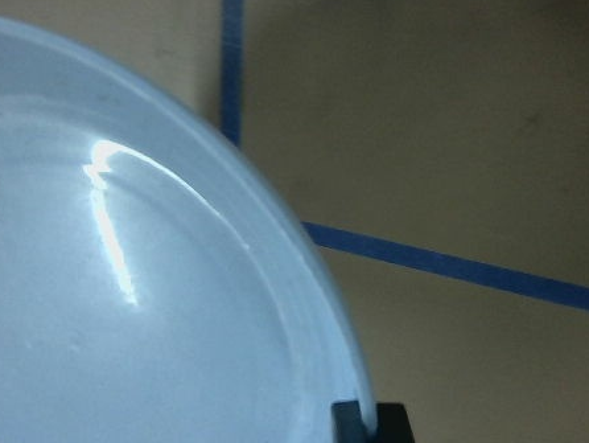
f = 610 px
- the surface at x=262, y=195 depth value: 0.149 metres.
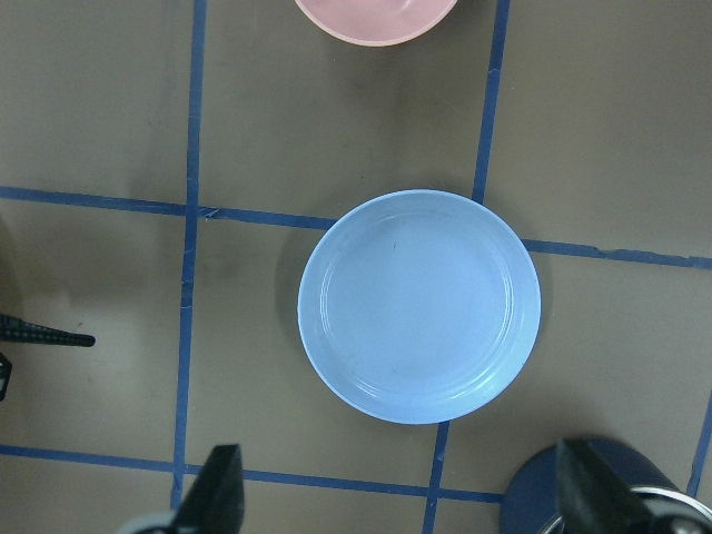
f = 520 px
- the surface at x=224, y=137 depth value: 0.430 metres.
